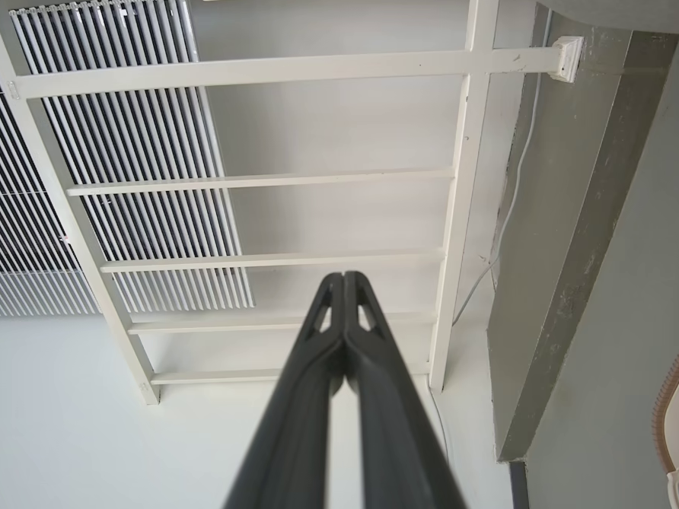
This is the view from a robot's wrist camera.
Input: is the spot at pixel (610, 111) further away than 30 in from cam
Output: No
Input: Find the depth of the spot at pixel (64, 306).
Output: 44.6 in
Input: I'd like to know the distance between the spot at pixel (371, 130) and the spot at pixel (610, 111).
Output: 20.1 in
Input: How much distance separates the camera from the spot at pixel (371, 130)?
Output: 36.7 in
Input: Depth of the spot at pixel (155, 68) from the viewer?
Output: 25.2 in
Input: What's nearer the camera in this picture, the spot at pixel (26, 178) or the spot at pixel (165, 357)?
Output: The spot at pixel (26, 178)
